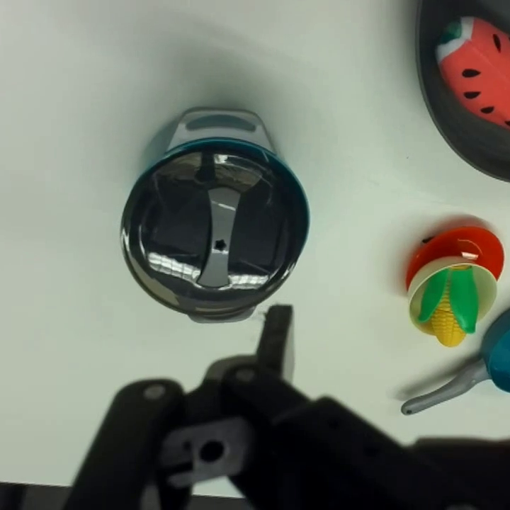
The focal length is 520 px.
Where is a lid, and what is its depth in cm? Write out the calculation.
Location: (217, 214)
Edges: (147, 291), (282, 163)
Size in the image = √((282 - 147)² + (291 - 163)²) = 186 px
True size ≈ 12.0 cm
Depth = focal length × true size / size in the image = 520 × 12.0 / 186 = 33.5 cm
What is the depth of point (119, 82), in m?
0.354
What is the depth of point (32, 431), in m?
0.486
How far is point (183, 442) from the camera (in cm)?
10.9
